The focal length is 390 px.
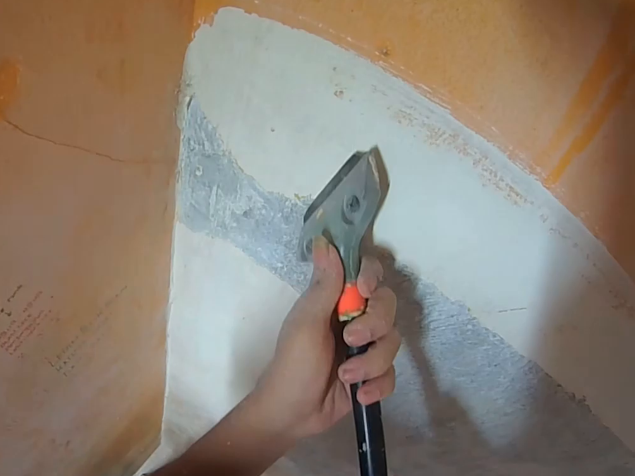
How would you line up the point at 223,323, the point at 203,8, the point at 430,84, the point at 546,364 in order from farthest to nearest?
1. the point at 223,323
2. the point at 546,364
3. the point at 203,8
4. the point at 430,84

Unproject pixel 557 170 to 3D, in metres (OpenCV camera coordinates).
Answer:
(0.140, -0.039, 0.190)

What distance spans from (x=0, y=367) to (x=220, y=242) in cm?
24.4

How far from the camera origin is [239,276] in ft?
1.33

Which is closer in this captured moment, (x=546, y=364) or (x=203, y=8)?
(x=203, y=8)

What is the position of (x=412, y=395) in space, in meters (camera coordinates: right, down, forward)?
(0.109, 0.165, 0.389)

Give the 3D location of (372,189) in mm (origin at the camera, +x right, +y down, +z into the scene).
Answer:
(34, -29, 233)

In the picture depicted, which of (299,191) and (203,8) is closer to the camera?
(203,8)

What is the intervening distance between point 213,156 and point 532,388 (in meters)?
0.35

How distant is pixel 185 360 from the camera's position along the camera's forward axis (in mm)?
663

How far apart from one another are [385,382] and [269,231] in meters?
0.17

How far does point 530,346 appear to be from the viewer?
0.899 ft

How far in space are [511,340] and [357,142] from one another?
0.20 meters

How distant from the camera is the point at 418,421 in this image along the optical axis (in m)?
0.41

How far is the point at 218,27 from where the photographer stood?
0.747 ft

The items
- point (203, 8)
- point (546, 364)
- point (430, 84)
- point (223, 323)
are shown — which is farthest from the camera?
point (223, 323)

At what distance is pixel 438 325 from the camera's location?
1.016 feet

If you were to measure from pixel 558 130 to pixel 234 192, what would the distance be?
0.26 meters

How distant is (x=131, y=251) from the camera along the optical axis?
0.34 meters

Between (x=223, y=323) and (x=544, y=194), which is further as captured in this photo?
(x=223, y=323)

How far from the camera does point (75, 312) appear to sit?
0.31 meters

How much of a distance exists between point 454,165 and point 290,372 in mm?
160

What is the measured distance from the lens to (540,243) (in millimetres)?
222
